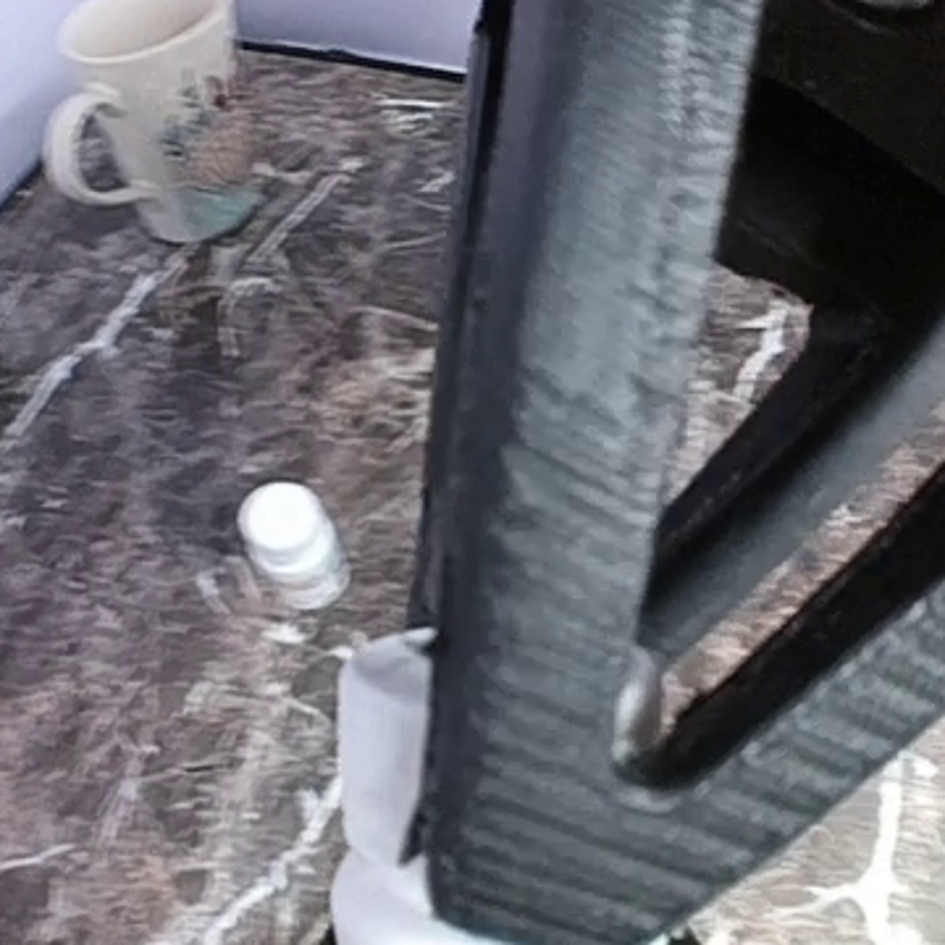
In reality, the small white vial at (x=290, y=536) is 3.4 centimeters wide.
The mug is at a depth of 38.9 centimeters.
